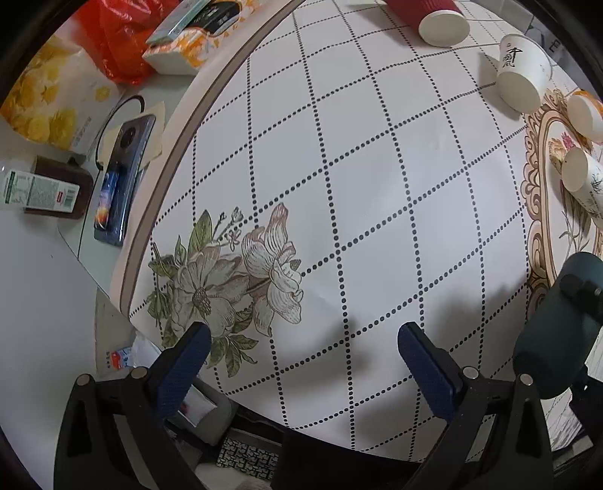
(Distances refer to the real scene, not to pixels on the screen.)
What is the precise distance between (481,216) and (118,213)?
34.5 centimetres

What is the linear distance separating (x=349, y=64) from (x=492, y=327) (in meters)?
0.261

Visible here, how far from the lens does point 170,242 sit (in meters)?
0.185

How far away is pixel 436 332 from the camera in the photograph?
14.6 cm

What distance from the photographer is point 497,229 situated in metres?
0.136

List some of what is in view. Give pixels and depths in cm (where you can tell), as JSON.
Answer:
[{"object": "phone", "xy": [120, 181], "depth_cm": 19.2}, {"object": "red bag", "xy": [120, 41]}]

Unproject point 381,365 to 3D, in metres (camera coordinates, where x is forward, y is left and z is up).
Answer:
(0.152, -0.059, -0.082)

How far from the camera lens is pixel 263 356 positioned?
0.551 feet

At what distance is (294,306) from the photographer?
0.538ft

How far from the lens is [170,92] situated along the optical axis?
193 mm

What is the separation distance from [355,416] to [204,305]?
15.7cm

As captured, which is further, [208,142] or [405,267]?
[208,142]

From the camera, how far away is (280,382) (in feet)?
0.543

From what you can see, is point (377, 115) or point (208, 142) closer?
point (377, 115)

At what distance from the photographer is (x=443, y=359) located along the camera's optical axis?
0.073m

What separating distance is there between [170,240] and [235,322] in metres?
0.095

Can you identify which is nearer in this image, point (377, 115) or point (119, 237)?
point (377, 115)

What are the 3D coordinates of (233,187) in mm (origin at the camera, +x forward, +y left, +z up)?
(174, 56, 55)
